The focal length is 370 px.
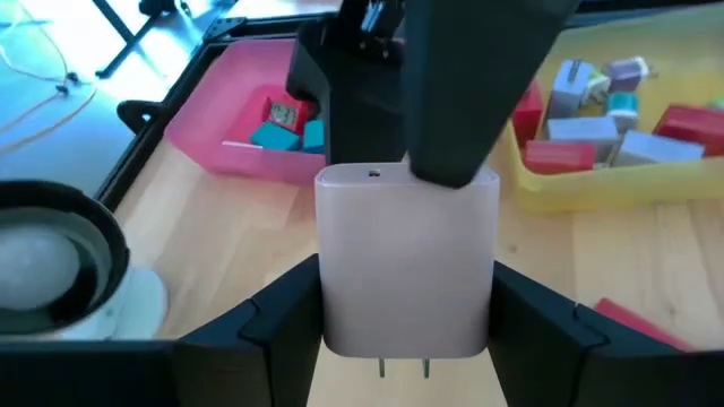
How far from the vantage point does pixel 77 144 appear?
202.4cm

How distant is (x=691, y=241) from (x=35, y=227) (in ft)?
1.699

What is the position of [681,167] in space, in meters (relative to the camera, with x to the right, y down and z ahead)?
(0.245, -0.031, 0.281)

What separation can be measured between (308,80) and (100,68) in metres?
3.016

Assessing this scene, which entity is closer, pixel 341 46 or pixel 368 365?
pixel 341 46

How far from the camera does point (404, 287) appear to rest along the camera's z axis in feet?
0.266

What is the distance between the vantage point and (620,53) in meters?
0.401

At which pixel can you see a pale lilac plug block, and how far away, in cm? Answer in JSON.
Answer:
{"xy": [408, 262], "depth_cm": 7.9}

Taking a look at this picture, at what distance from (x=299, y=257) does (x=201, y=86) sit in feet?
0.858

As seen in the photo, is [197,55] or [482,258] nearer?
[482,258]

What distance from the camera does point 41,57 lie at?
268.9cm

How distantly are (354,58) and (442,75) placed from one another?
0.302 ft

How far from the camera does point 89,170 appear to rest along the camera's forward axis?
1.874 metres

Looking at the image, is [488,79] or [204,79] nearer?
[488,79]

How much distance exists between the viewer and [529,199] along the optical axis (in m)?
0.330

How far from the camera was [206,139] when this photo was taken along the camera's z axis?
46.9cm

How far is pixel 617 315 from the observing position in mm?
272

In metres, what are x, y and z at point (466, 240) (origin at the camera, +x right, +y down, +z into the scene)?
(0.021, 0.007, 0.077)
